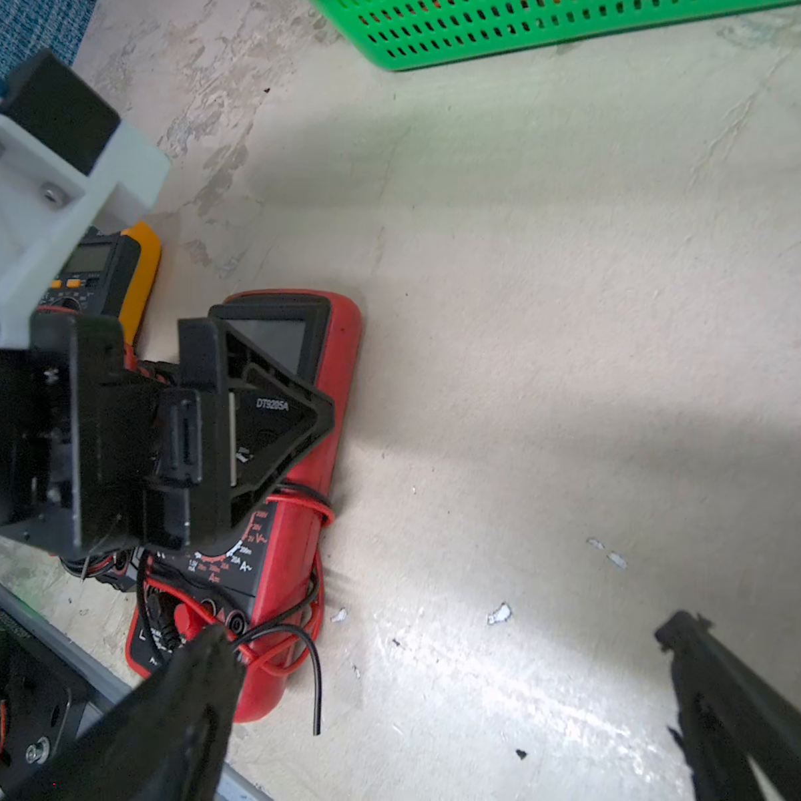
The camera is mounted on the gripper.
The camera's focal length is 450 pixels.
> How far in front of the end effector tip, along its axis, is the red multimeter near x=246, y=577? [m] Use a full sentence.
The approach depth from the fingertips to the red multimeter near x=246, y=577 is about 0.082 meters.
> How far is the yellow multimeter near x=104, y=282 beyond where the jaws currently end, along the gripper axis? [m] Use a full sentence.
The yellow multimeter near x=104, y=282 lies ahead of the gripper tips, along the gripper axis, by 0.245 meters.
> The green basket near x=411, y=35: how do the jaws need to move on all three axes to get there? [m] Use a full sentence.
Expressed in the hand's own frame, the displacement to the green basket is 0.023 meters to the left, 0.143 meters up and 0.237 meters forward.
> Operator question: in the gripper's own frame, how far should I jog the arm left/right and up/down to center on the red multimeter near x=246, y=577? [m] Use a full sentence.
Aligning the claw with the red multimeter near x=246, y=577 in gripper coordinates takes 0.091 meters to the left and 0.068 meters down.
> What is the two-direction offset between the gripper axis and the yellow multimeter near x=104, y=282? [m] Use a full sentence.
Aligning the claw with the yellow multimeter near x=104, y=282 in the gripper's frame takes 0.240 meters to the left and 0.016 meters up.
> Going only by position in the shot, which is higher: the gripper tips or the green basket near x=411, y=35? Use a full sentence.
The green basket near x=411, y=35 is higher in the shot.
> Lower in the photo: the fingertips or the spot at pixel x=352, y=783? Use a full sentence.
In the photo, the spot at pixel x=352, y=783 appears lower than the fingertips.
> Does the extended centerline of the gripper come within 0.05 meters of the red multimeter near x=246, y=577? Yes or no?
No
